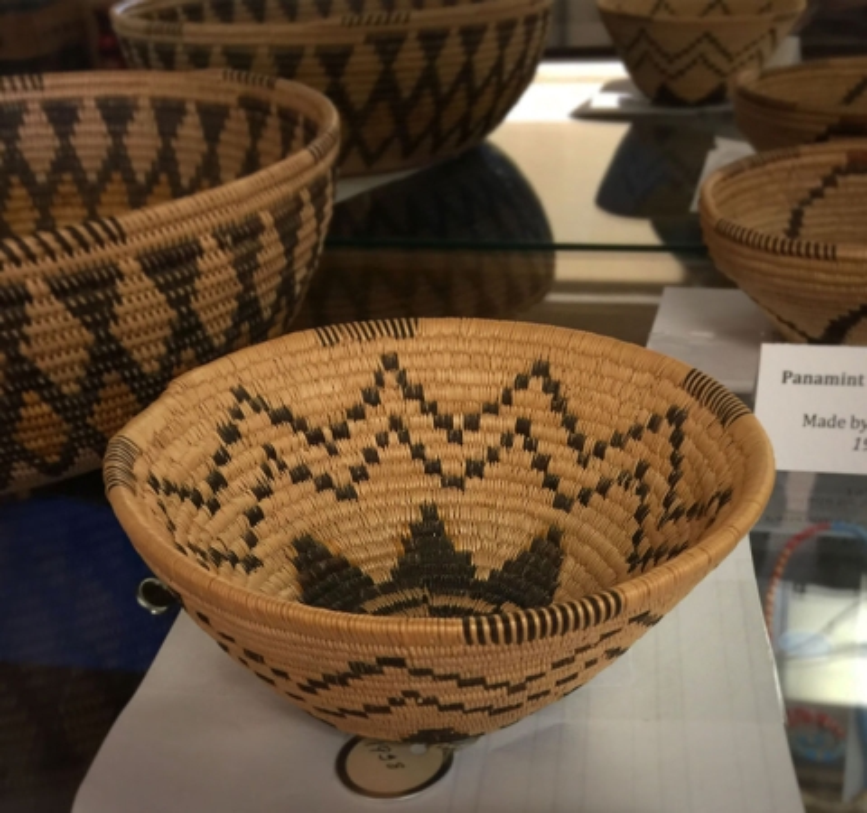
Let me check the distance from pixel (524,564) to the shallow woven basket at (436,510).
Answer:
About 0.038 m.
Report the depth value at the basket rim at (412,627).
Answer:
About 0.396 m.
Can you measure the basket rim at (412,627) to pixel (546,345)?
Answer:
About 0.169 m.
